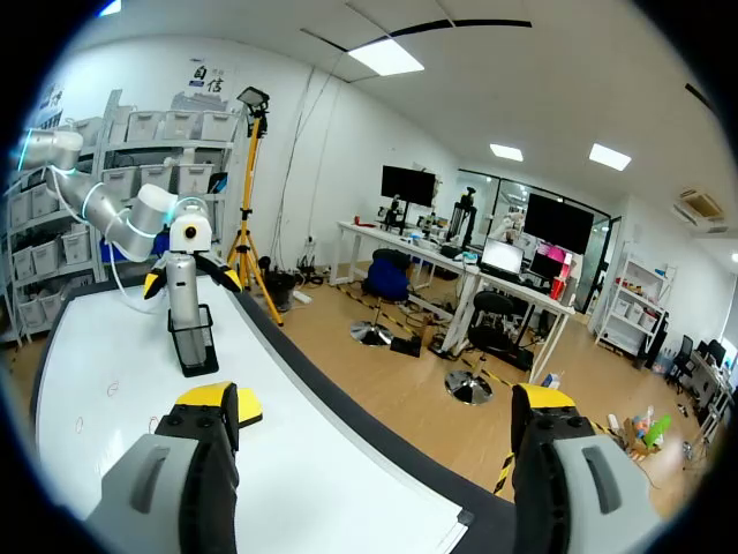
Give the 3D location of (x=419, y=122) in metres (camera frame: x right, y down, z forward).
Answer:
(0.787, -2.847, 3.621)

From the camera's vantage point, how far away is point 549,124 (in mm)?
1957

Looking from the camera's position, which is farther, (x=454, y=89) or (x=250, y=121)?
(x=454, y=89)

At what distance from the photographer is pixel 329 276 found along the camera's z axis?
10.094ft

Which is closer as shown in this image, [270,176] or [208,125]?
[208,125]

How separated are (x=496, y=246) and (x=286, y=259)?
2.348 metres

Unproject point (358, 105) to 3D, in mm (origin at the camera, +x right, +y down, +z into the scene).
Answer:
(-235, -2445, 2715)

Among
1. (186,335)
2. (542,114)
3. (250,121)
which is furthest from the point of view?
(542,114)

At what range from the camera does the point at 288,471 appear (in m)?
0.220

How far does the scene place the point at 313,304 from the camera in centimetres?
230.9

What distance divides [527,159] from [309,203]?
4.028m

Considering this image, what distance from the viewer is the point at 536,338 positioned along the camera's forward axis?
249.8 cm

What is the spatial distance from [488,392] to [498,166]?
523.5 cm

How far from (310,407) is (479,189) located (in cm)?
606.7

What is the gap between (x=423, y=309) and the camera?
8.881 ft

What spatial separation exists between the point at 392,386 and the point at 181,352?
4.572ft

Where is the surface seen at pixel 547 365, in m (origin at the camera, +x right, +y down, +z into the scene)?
(1.748, 0.839, 1.914)

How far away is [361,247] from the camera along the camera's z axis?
3.728 metres

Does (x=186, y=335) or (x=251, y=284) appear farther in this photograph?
(x=251, y=284)

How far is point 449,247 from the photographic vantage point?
1.947 meters

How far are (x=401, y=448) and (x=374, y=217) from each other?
12.262ft

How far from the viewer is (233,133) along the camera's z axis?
1.469 meters

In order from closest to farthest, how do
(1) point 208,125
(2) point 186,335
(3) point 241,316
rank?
(2) point 186,335, (3) point 241,316, (1) point 208,125
